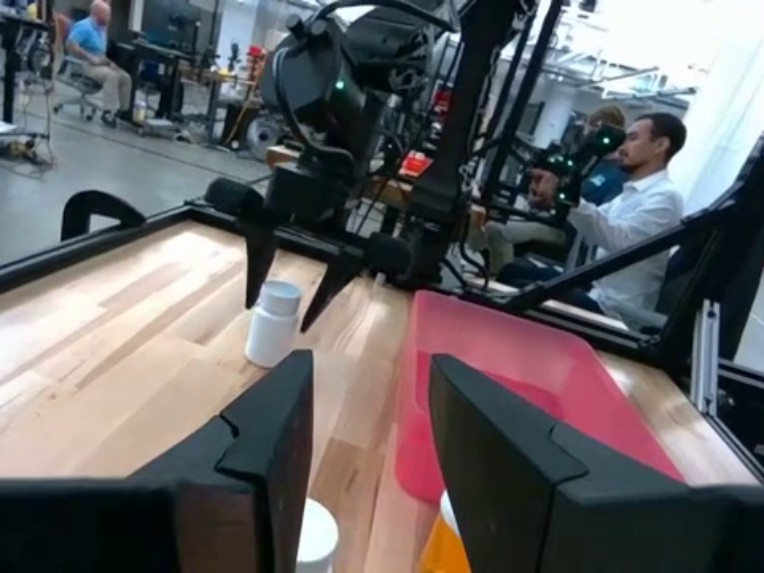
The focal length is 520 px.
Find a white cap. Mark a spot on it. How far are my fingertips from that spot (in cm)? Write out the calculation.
Where the fingertips would meet: at (379, 381), depth ≈ 11.0 cm
White cap: at (280, 293), depth ≈ 45.1 cm
Ahead = object depth - fingertip depth = 45.1 - 11.0 = 34.1 cm
Right of the fingertips ≈ -5.4 cm
Down from the fingertips ≈ -1.7 cm
Straight-line distance = sqrt(ahead^2 + right^2 + down^2) = sqrt(34.1^2 + (-5.4)^2 + (-1.7)^2) = 34.6 cm
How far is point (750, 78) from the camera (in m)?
3.552
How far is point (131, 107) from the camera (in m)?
4.734
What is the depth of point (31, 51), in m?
3.943
